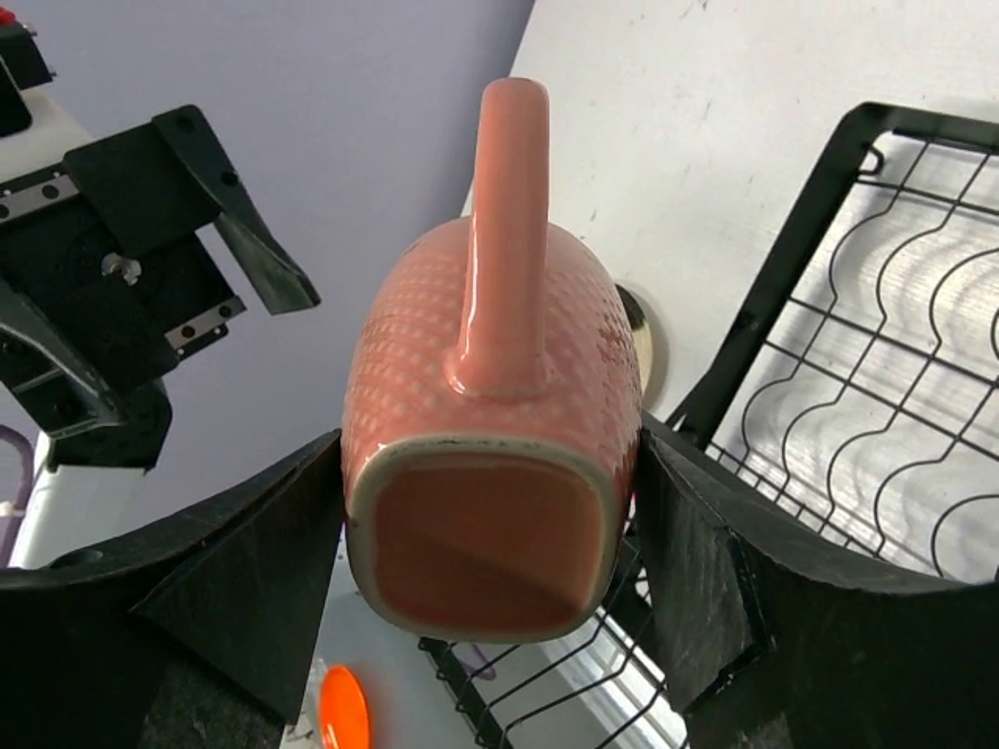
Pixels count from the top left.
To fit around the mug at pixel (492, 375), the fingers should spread 0.063 meters.
